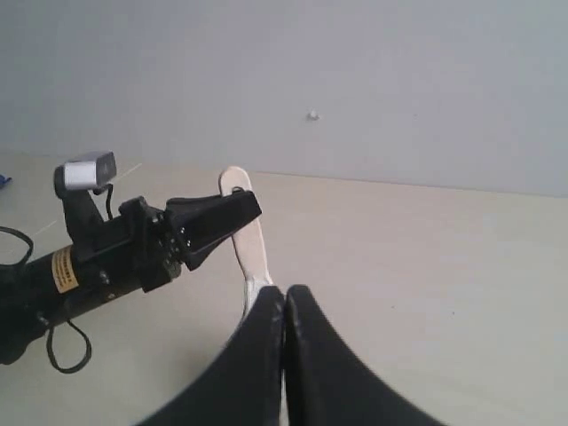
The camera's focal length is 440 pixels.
(1) Could you figure out which of the spot at (390,392) and the spot at (153,178) is farther away?
Solution: the spot at (153,178)
(2) Report the depth value at the spot at (121,91). Roughly is fine.
Solution: 0.90 m
(3) Length of the straight line joining the spot at (121,91) and the spot at (153,178)? Roughly is fine.
Solution: 0.19 m
(4) Could you work out the distance between the spot at (563,197) and the spot at (414,161)? Roughly is fine.
Solution: 0.21 m
(5) Please estimate how far the spot at (174,151) lies from the spot at (390,392). Roughly is fine.
Solution: 0.90 m
(6) How far does the spot at (414,161) lie from the point of view of this shot? Roughly is fine.
Solution: 0.69 m
